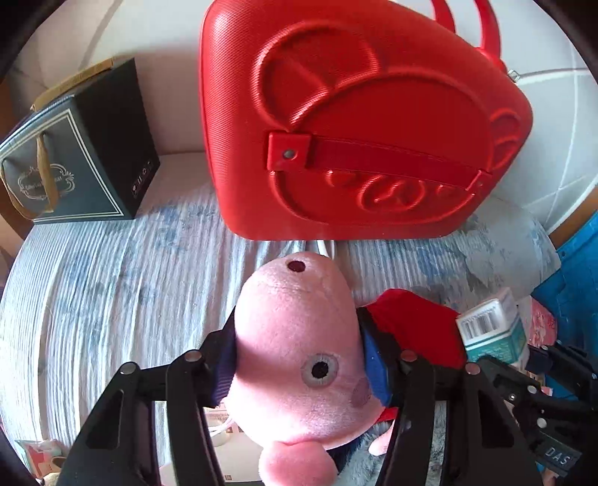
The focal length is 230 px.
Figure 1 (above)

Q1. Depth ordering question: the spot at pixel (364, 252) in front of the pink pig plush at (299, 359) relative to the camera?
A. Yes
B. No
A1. B

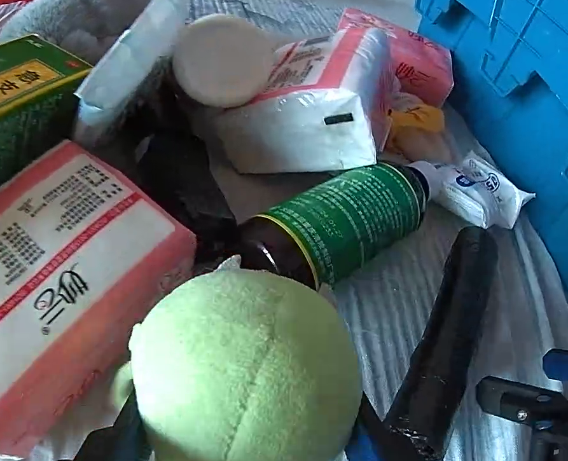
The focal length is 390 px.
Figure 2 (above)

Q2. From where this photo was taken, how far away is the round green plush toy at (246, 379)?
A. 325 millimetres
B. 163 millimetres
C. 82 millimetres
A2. C

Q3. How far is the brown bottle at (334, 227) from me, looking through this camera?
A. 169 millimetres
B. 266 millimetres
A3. A

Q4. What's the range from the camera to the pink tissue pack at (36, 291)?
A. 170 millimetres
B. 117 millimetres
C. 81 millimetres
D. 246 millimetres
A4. B

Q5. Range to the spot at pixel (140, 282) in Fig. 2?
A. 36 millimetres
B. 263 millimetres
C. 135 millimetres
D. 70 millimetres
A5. C

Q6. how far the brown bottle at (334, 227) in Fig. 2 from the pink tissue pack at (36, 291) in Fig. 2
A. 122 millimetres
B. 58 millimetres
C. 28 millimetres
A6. A

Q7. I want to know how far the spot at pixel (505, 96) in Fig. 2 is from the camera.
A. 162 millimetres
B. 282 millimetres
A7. B

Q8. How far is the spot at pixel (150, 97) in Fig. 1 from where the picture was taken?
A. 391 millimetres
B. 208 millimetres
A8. B

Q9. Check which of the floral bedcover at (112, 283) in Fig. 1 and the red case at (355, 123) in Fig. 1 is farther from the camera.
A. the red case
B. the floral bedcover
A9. B

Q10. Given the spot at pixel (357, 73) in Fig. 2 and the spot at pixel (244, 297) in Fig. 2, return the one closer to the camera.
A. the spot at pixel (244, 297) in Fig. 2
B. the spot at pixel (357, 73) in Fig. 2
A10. A

